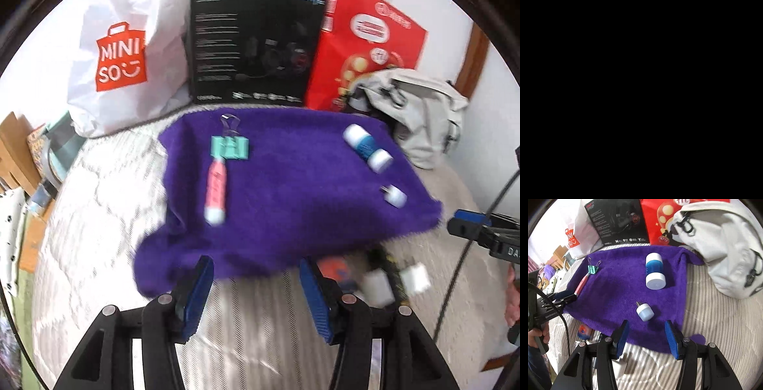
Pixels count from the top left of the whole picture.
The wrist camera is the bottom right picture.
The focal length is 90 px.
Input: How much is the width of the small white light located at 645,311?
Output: Something like 2.3cm.
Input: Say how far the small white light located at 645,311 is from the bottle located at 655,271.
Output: About 7.3cm apart.
